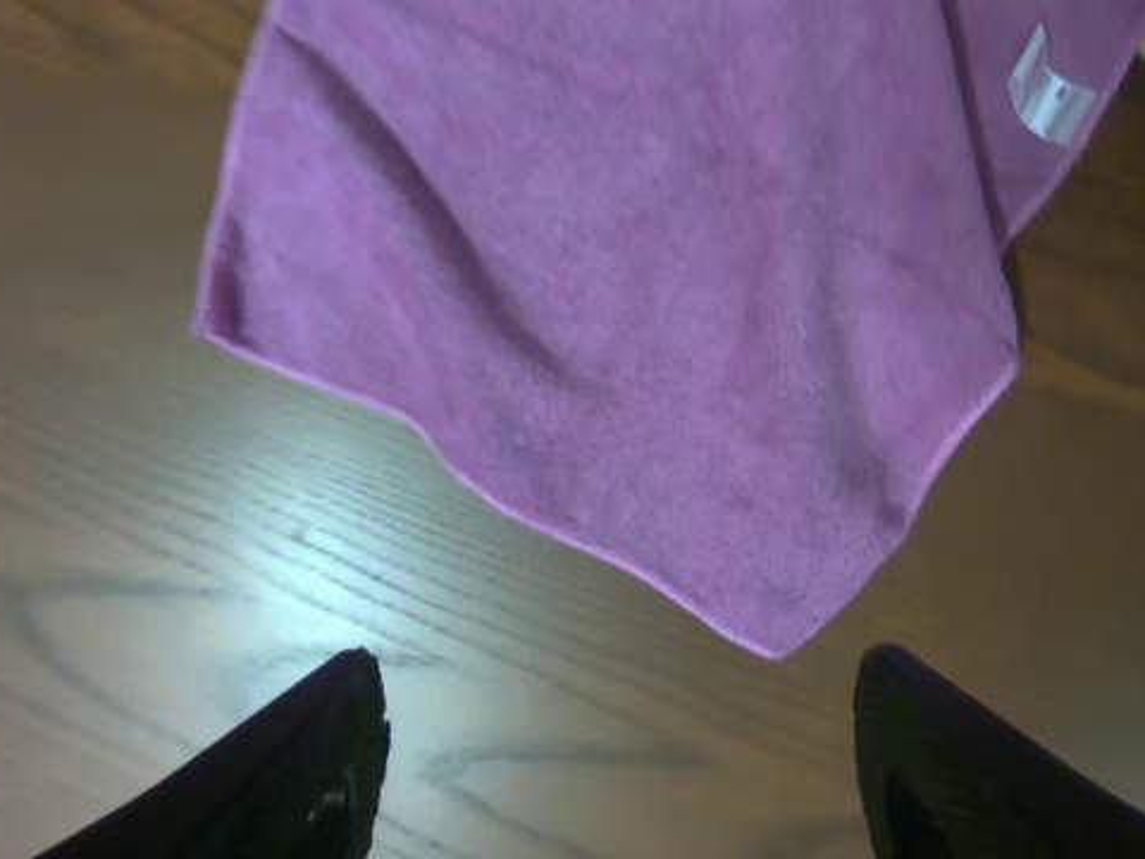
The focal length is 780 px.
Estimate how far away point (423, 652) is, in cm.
31.4
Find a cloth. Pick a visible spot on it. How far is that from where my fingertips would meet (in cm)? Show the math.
Where the fingertips would meet: at (606, 710), depth ≈ 9.5 cm
Cloth: at (611, 230), depth ≈ 28.5 cm
Forward = object depth − fingertip depth = 28.5 − 9.5 = 19.0 cm
Right of the fingertips ≈ 0.2 cm
Down from the fingertips ≈ -10.7 cm
Straight-line distance = √(forward² + right² + down²) = √(19.0² + 0.2² + (-10.7)²) = 21.8 cm
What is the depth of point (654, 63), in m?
0.275
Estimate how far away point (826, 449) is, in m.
0.291
